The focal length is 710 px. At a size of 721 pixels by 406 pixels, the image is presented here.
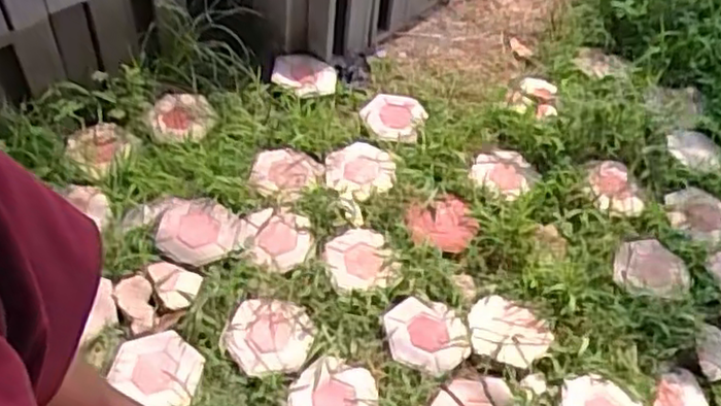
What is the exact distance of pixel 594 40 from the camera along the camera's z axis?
238.8cm

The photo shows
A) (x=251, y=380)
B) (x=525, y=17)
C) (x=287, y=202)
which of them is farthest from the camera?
(x=525, y=17)

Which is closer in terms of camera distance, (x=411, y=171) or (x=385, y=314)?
(x=385, y=314)

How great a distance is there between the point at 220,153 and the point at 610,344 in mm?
1094

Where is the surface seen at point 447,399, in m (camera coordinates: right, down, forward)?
(0.196, 0.441, 1.598)

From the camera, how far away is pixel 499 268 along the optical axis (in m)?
1.80

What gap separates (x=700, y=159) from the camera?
6.907 feet

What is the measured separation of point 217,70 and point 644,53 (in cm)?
135.8

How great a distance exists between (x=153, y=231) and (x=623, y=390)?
1197 millimetres

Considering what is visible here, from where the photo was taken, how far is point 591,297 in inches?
69.16

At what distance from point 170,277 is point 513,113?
1.10 meters

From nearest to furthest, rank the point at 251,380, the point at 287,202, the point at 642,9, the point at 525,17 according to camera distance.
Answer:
the point at 251,380
the point at 287,202
the point at 642,9
the point at 525,17

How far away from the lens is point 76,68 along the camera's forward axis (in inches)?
72.35

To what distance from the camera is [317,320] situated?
1.67 m

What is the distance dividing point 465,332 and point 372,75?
91.9cm

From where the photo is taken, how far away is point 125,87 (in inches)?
76.13

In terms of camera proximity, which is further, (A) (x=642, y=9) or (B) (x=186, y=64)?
(A) (x=642, y=9)

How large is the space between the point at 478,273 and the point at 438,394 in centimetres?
34.7

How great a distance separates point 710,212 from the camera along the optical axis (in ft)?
6.41

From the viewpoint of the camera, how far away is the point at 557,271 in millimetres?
1784

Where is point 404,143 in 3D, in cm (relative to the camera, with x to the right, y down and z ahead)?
(12.4, -16.7, 200.5)

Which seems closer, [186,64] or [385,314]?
[385,314]

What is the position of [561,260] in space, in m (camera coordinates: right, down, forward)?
(0.513, 0.146, 1.812)
